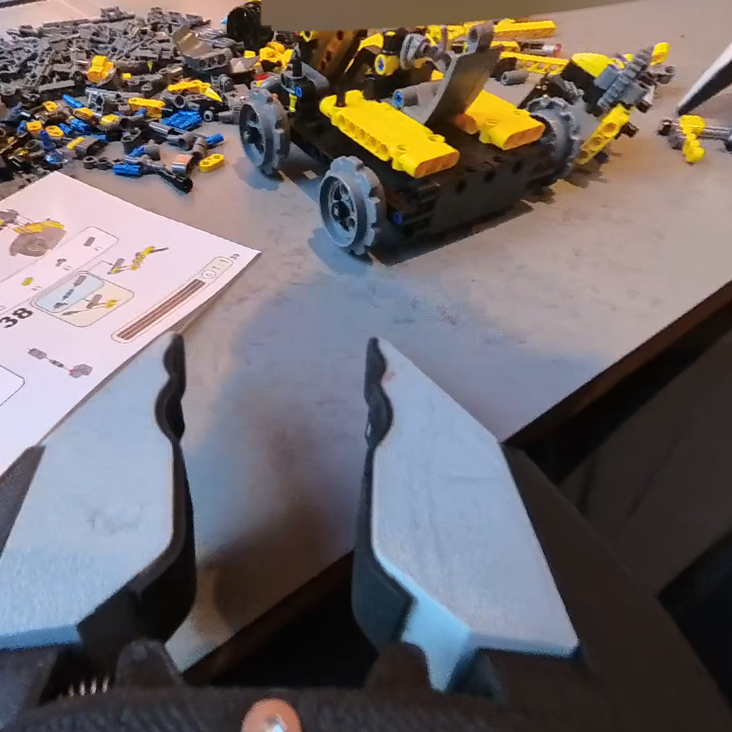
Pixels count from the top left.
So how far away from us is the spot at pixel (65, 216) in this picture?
8.6 inches
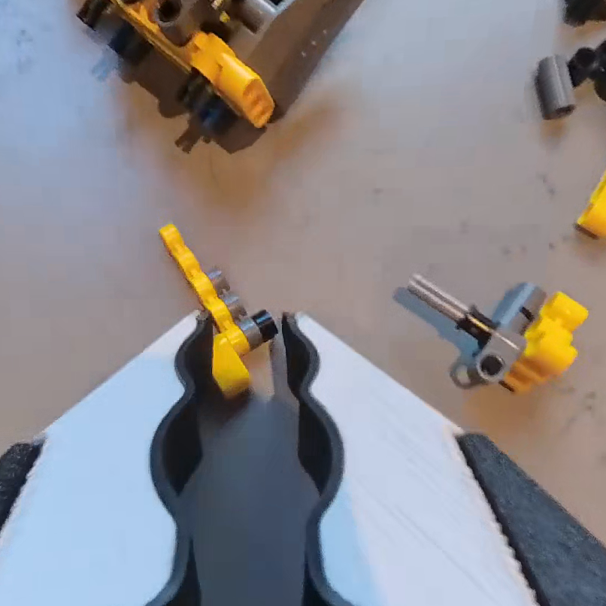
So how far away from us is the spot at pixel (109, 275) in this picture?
6.2 inches
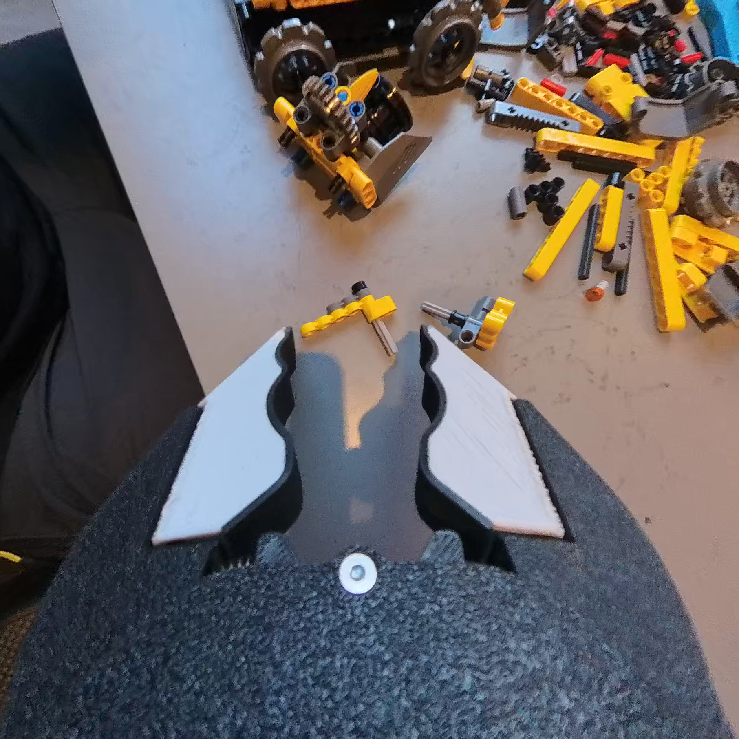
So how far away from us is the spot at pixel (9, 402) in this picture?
8.1 inches
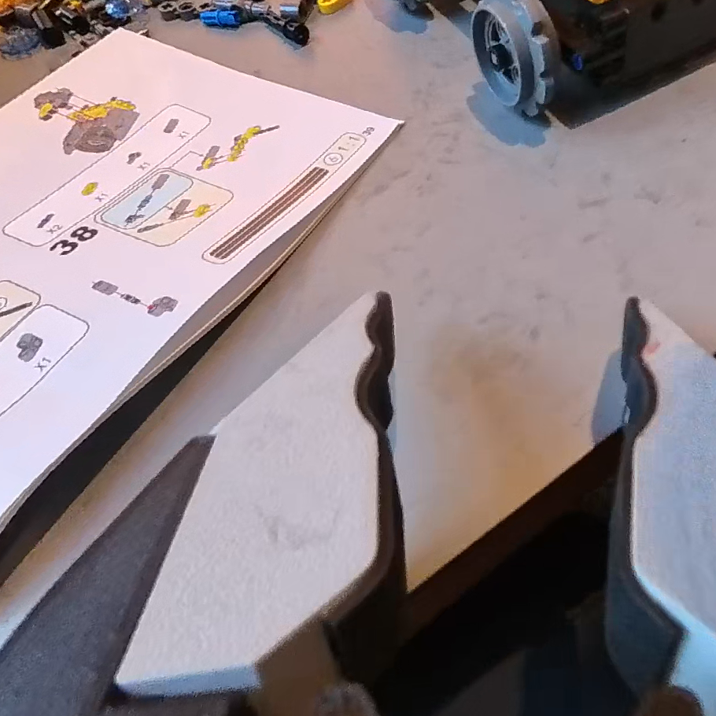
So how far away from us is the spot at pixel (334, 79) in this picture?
9.5 inches
